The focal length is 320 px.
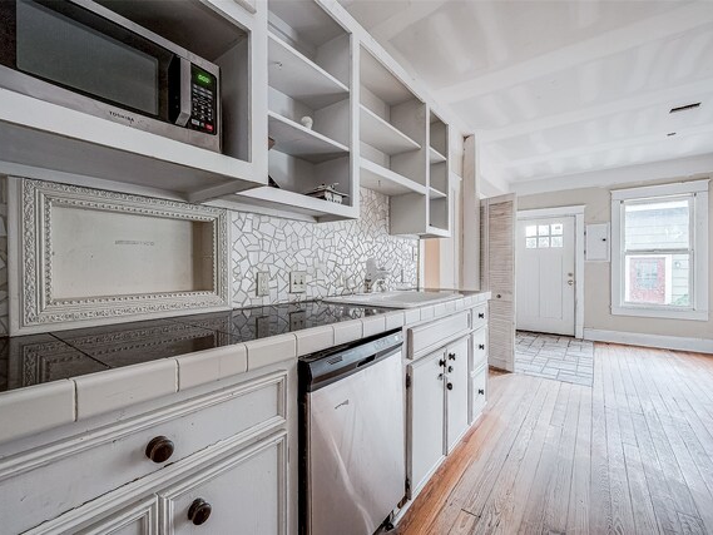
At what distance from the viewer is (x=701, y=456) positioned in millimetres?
1935

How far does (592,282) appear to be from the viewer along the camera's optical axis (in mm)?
5048

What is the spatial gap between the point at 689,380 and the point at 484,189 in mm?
2980

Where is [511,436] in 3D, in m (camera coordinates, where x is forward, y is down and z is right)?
(2.18, 1.14, 1.04)

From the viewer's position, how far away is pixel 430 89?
263cm

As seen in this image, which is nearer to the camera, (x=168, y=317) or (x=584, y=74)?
(x=168, y=317)

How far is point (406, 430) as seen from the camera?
144cm

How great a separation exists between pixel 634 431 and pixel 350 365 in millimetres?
2402

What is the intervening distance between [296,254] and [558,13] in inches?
78.6

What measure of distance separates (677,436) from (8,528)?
3236mm

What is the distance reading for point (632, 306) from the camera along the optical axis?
476 cm

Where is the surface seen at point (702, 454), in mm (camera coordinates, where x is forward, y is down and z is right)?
(1962, 1124, 2077)

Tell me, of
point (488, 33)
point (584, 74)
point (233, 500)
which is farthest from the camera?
point (584, 74)

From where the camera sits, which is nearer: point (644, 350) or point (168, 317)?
point (168, 317)

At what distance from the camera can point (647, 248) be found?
15.4 feet

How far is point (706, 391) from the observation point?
2.98 metres

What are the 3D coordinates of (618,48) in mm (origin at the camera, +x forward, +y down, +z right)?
(2118, -1428, 1702)

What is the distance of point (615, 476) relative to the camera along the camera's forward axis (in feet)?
5.75

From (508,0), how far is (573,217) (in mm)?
4389

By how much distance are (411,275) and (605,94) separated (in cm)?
222

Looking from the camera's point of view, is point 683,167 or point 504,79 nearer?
point 504,79

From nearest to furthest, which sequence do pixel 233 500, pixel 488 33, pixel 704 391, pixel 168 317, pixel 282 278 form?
1. pixel 233 500
2. pixel 168 317
3. pixel 282 278
4. pixel 488 33
5. pixel 704 391

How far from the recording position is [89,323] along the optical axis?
950mm
